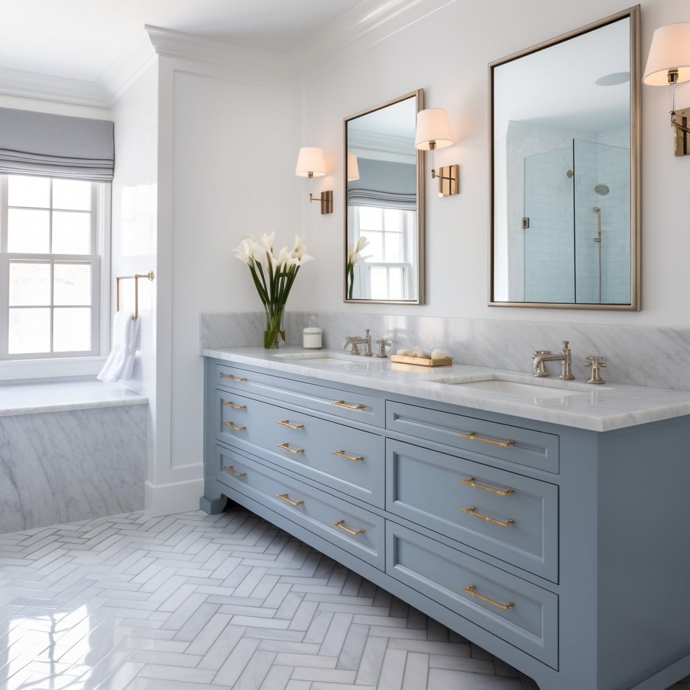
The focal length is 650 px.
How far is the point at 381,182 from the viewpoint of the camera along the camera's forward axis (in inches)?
130

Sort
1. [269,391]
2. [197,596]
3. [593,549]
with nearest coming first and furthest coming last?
[593,549] < [197,596] < [269,391]

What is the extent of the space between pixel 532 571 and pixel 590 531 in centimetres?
25

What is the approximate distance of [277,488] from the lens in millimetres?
3074

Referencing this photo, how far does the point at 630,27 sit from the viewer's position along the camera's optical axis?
215 centimetres

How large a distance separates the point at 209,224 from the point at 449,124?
4.97 feet

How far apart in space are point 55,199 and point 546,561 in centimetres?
388

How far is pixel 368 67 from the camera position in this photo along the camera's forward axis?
340cm

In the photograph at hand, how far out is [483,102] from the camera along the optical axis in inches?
107

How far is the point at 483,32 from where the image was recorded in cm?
273

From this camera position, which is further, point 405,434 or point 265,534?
point 265,534

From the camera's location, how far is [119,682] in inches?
79.5

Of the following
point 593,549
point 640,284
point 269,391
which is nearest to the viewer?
point 593,549

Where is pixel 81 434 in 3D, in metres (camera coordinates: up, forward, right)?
(-0.49, 3.53, -1.42)

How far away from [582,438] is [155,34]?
3.03 m

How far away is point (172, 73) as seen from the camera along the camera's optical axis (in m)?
3.55

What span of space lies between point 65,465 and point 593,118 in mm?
3009

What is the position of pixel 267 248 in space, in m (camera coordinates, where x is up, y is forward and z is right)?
(0.54, 3.67, -0.44)

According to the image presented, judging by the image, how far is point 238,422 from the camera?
339cm

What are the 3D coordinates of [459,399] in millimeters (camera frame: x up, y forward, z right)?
(-168, 2004, 350)

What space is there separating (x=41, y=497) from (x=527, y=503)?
8.66ft

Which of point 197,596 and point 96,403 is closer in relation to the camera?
point 197,596
